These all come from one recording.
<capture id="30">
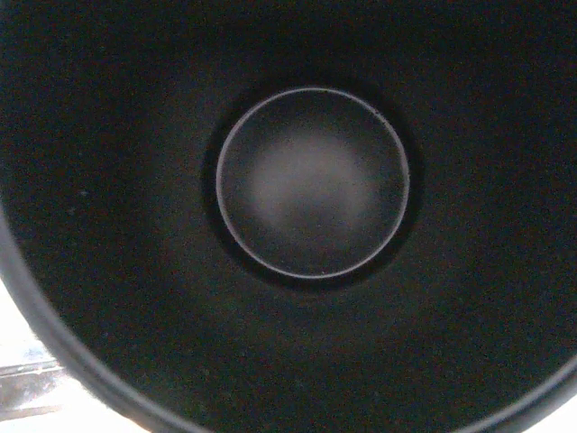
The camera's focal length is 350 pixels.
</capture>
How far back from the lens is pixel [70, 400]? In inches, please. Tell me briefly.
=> Its depth is about 7.9 inches.
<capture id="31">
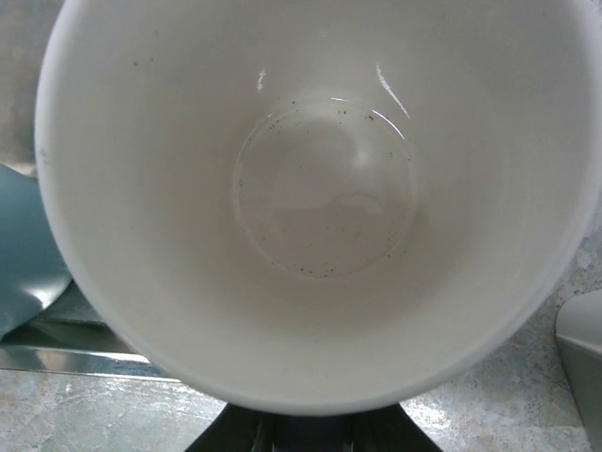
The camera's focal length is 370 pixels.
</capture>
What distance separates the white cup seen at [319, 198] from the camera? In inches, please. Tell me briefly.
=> 5.5 inches or so.
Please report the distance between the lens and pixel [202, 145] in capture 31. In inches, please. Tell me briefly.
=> About 4.2 inches.
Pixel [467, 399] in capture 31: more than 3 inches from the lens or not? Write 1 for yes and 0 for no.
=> 1
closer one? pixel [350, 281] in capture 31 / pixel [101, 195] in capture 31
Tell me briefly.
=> That's pixel [101, 195] in capture 31.
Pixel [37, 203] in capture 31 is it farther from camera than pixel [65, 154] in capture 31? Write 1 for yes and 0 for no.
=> 1
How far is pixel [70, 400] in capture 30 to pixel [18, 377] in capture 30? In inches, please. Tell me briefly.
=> Around 1.3 inches.
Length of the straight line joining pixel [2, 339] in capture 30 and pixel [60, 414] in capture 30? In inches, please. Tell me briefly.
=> That's roughly 2.1 inches.
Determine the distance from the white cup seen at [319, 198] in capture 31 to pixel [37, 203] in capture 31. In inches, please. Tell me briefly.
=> Somewhere around 4.5 inches.
